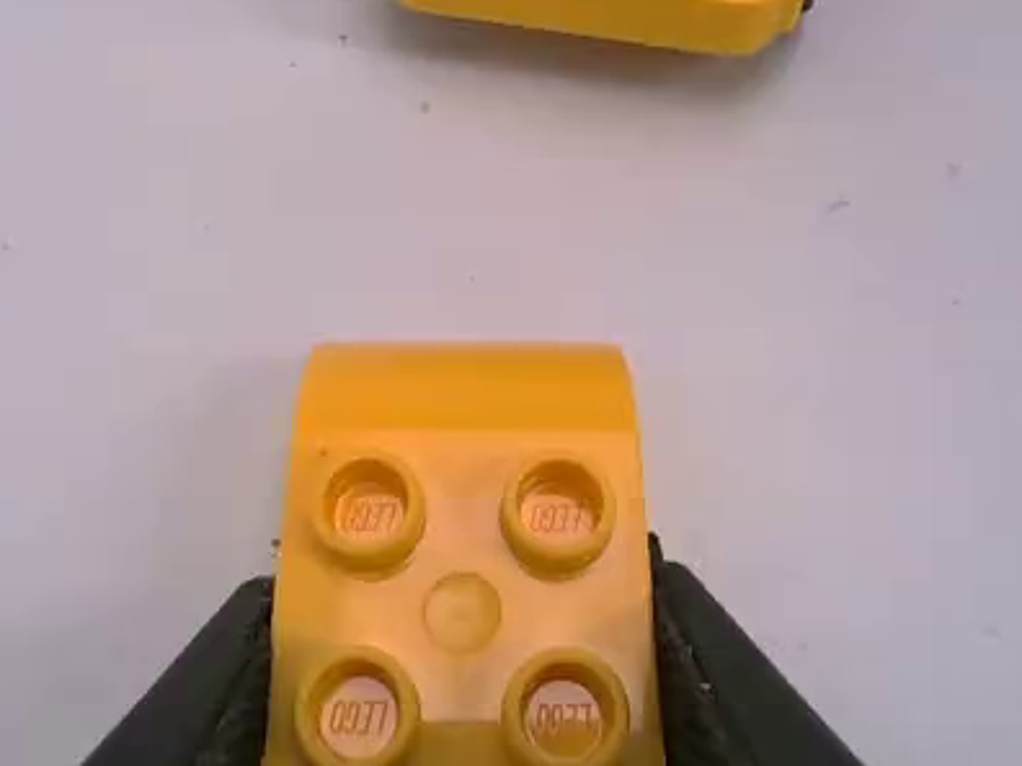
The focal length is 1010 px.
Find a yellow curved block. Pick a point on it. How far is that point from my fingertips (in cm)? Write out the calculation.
Where the fingertips would meet: pixel (463, 625), depth ≈ 9.5 cm
Yellow curved block: pixel (463, 682), depth ≈ 8.1 cm
Ahead = object depth - fingertip depth = 8.1 - 9.5 = -1.4 cm
Right of the fingertips ≈ 0.0 cm
Down from the fingertips ≈ 0.0 cm
Distance = √(ahead² + right² + down²) = √((-1.4)² + 0.0² + 0.0²) = 1.4 cm
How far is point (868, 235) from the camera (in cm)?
12.3
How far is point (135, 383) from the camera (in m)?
0.118
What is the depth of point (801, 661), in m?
0.099
